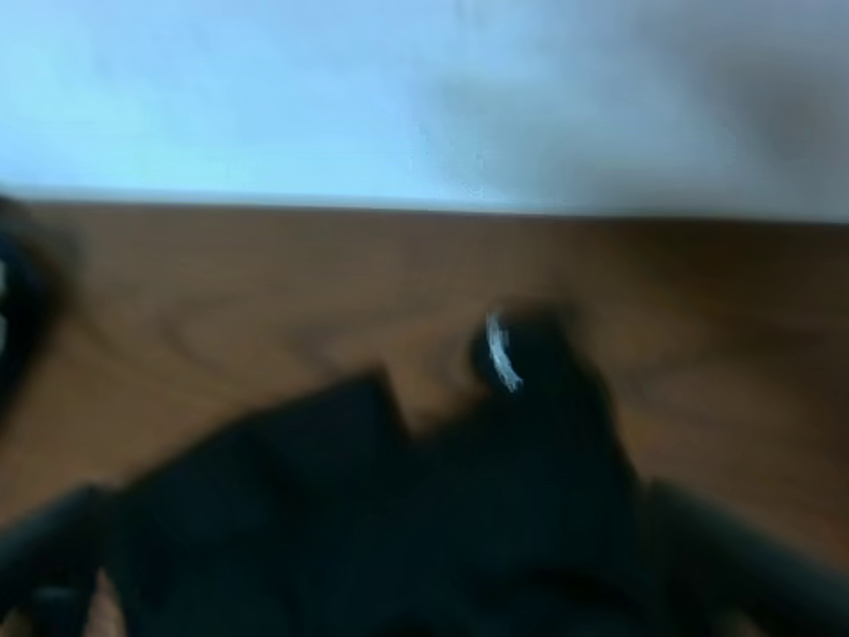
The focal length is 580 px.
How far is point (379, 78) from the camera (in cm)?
27.6
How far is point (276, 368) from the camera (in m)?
0.386
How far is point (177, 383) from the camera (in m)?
0.405
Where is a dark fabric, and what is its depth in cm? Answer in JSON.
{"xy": [322, 528], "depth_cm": 34.0}
